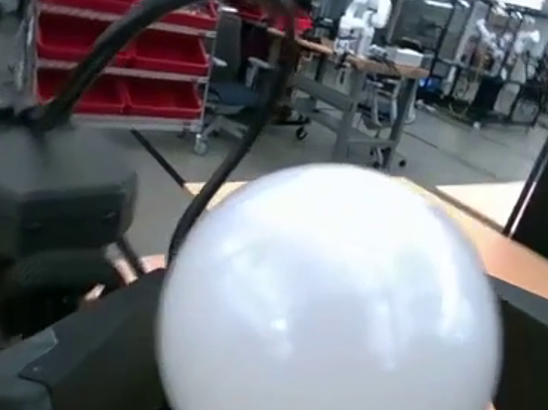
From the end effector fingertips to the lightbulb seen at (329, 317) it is 3.2 cm.
